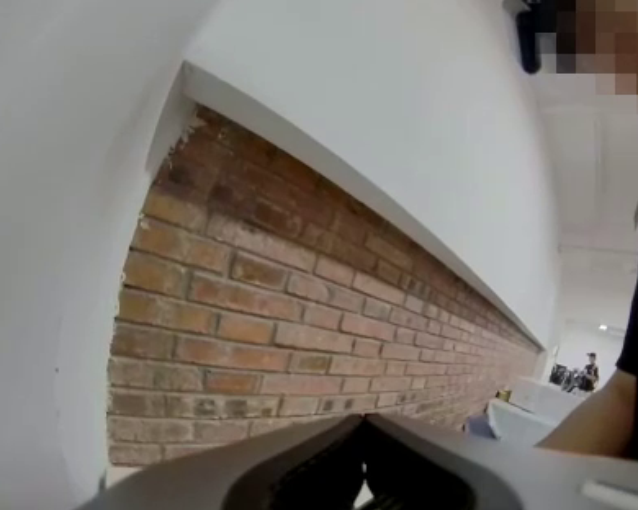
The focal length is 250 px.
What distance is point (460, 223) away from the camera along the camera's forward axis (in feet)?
2.137

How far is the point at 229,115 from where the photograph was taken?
385 mm

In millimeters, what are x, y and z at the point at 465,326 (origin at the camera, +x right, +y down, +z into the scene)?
(719, 335, 1041)

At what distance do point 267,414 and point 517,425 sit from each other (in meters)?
1.941

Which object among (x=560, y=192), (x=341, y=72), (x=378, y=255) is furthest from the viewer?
(x=560, y=192)

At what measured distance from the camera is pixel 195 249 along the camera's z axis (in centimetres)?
42.9

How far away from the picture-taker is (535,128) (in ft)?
4.377

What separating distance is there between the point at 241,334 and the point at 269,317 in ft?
0.218

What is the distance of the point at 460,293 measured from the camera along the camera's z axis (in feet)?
3.228

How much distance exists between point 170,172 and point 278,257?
256mm

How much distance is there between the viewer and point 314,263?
0.565 m

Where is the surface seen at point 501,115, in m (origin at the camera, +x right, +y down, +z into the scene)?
(0.769, -0.659, 0.871)

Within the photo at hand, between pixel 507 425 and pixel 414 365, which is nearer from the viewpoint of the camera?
pixel 414 365

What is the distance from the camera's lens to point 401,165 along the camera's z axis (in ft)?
1.616

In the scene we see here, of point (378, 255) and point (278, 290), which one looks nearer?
point (278, 290)

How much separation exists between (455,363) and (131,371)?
1.253 meters

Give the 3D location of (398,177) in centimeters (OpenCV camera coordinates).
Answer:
(15.8, -16.3, 48.8)

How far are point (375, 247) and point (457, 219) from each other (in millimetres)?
252

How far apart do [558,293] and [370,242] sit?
4337 millimetres

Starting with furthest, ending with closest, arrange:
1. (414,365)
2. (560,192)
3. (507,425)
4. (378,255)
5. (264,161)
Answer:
(560,192), (507,425), (414,365), (378,255), (264,161)

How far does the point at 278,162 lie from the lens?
20.05 inches

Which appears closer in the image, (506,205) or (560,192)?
(506,205)

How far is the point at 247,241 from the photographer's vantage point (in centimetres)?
48.1
